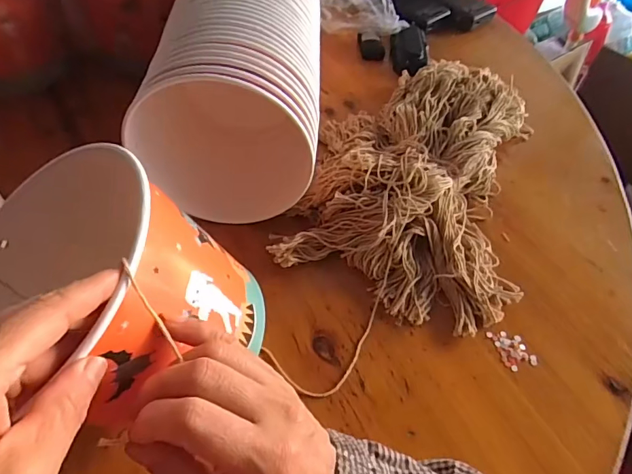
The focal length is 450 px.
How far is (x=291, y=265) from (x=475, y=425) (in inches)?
8.09

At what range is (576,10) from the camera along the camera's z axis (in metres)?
1.378

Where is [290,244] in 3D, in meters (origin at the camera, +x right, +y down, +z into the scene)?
(-0.024, 0.007, 0.427)

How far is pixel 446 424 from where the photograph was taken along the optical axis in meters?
0.357

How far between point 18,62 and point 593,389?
0.684 meters

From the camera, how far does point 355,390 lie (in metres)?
0.367

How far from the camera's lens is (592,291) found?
0.434 meters

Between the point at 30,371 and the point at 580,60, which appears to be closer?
the point at 30,371

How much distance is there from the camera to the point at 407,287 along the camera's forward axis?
41.5 centimetres

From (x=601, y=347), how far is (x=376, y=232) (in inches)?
8.74

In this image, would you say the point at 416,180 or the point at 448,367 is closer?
the point at 448,367

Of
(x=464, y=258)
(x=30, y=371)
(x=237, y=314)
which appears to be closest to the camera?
(x=30, y=371)

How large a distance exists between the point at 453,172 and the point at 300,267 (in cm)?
19.0

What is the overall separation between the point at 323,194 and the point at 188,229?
0.657ft

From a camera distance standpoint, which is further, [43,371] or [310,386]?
[310,386]

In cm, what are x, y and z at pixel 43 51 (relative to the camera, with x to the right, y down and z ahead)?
(-32.1, -21.9, 53.4)

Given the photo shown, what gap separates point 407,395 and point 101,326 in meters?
0.255

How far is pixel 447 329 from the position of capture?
1.316 ft

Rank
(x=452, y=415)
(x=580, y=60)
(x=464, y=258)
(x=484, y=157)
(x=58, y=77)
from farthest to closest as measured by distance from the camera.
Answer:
1. (x=580, y=60)
2. (x=58, y=77)
3. (x=484, y=157)
4. (x=464, y=258)
5. (x=452, y=415)

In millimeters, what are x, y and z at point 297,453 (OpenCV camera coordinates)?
(-8, 96, 199)

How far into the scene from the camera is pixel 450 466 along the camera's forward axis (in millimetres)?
299

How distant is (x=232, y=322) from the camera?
286mm

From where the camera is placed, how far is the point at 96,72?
552 mm
